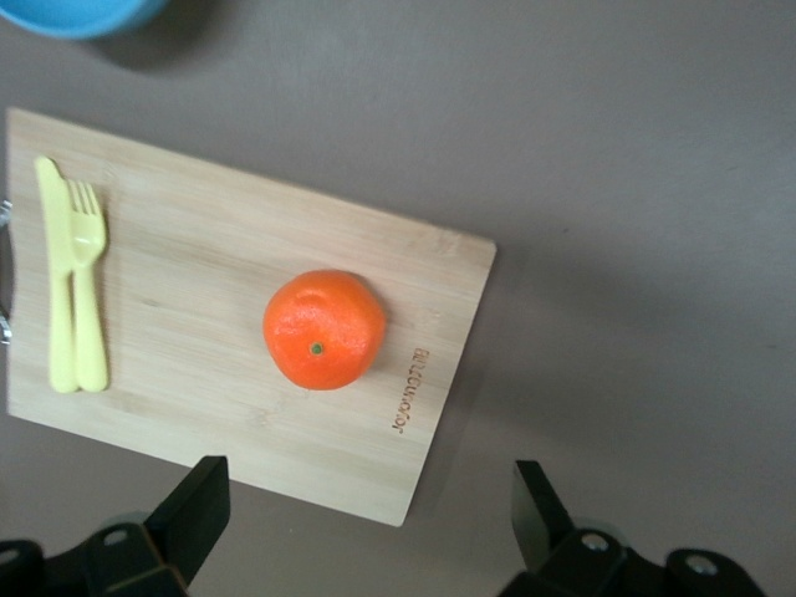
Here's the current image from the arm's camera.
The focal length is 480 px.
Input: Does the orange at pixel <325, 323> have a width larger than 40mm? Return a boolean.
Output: true
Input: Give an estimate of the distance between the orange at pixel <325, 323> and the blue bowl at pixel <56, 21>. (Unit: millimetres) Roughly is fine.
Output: around 226mm
